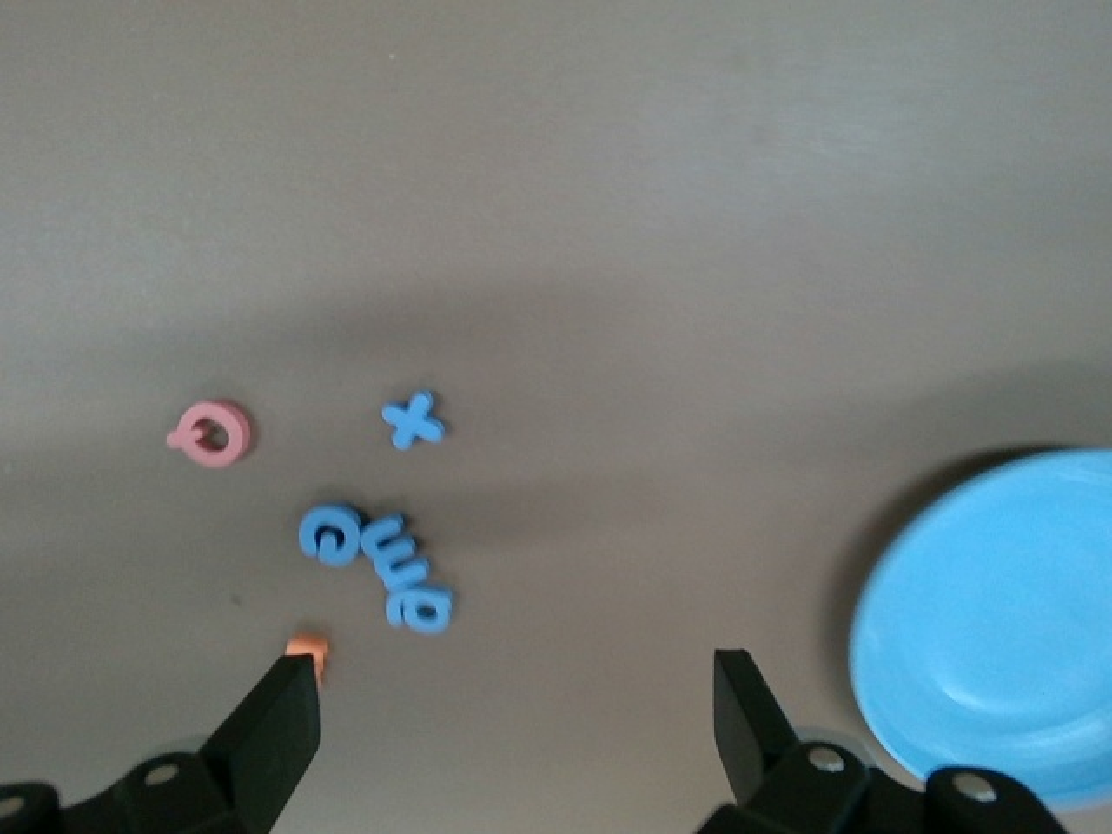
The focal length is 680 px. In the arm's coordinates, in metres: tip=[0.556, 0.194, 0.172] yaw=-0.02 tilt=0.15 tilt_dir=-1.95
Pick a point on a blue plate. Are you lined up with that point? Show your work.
Blue plate: pixel (982, 624)
Spot straight below the gripper: (553, 450)
Gap right in the picture ≈ 0.223 m
Gap up in the picture ≈ -0.094 m
Picture right, in the arm's axes = (cos(yaw), sin(yaw)) = (cos(-0.02), sin(-0.02)) = (1.000, -0.020)
Picture up, in the arm's axes = (-sin(yaw), cos(yaw)) = (0.020, 1.000)
Move = gap right * picture right + gap up * picture up = 0.223 * (1.000, -0.020) + (-0.094) * (0.020, 1.000) = (0.221, -0.098) m
Goal = tip + move = (0.556, 0.194) + (0.221, -0.098) = (0.777, 0.096) m
Distance to move = sqrt(0.221^2 + (-0.098)^2) = 0.242 m
Lined up (within 0.02 m)? 0.242 >= 0.02, so no
